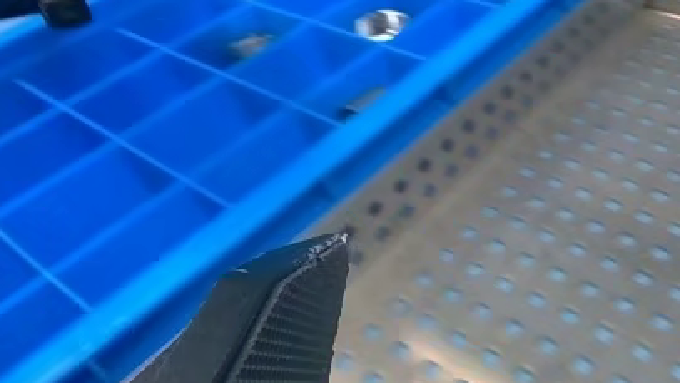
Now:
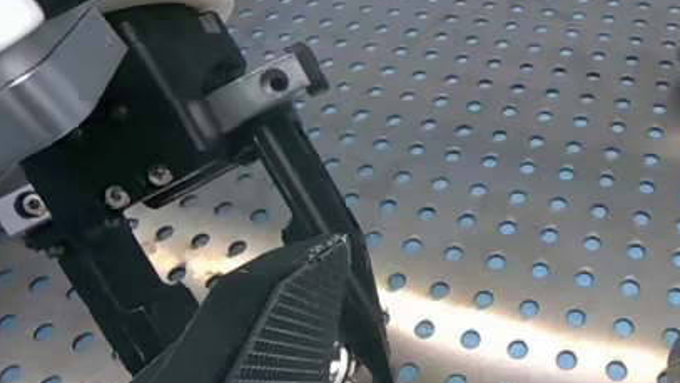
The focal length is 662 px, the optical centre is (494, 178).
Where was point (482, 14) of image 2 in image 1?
out of view
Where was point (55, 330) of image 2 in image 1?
out of view
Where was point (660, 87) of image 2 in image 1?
out of view
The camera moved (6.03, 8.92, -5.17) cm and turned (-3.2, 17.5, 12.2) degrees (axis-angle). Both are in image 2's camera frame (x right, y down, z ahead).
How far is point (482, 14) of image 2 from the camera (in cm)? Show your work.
Same point in image 1: out of view, so can't triangulate
Depth by eye ≈ 35.0 cm
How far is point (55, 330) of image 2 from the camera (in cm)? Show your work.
Same point in image 1: out of view, so can't triangulate
Depth by eye ≈ 22.4 cm
